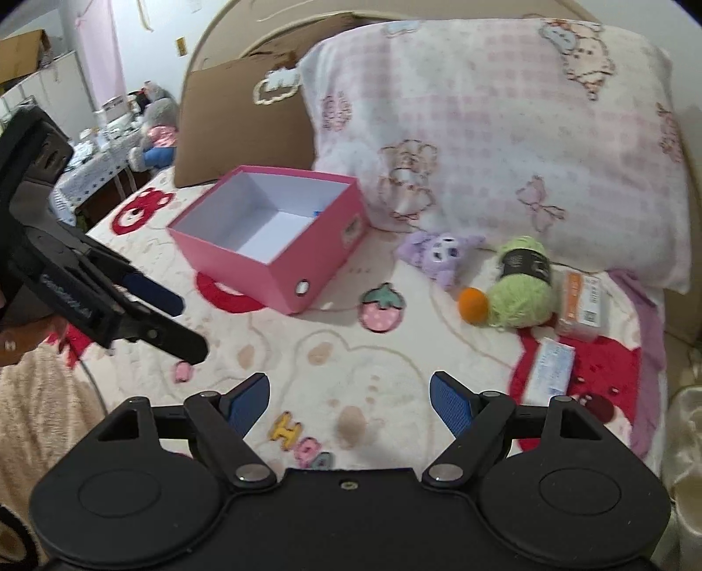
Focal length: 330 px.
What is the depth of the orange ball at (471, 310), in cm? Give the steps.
Real span ≈ 4.3 cm
Opposite edges: (469, 323), (475, 288)
Span in the image = √((475 - 469)² + (323 - 288)²) = 36 px
Depth = focal length · real span / span in the image = 330 · 4.3 / 36 = 39.4 cm
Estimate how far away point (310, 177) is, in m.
0.518
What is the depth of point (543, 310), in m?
0.326
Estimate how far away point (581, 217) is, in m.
0.345
